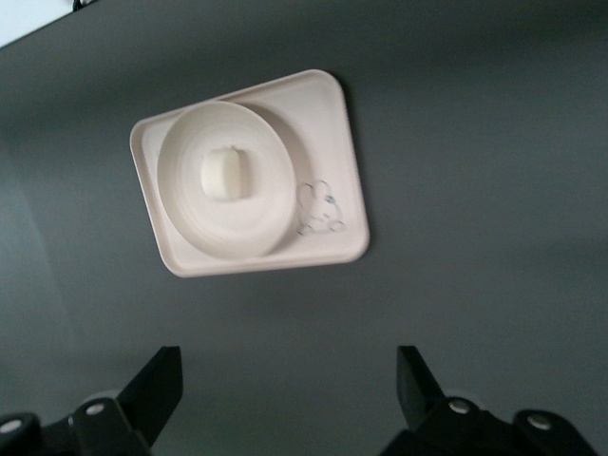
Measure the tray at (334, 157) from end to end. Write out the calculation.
Actual size ≈ 21.8 cm
Endpoints: (230, 93), (273, 268)
Size in pixels = sqrt((273 - 230)^2 + (268 - 93)^2) = 180 px
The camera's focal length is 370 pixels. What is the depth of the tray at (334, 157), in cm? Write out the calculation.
Depth = focal length * actual size / size in pixels = 370 * 21.8 / 180 = 44.8 cm
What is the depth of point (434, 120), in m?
0.370
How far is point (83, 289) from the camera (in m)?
0.595
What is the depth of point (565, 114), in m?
0.333
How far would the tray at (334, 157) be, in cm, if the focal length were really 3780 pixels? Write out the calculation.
Depth = focal length * actual size / size in pixels = 3780 * 21.8 / 180 = 457.8 cm
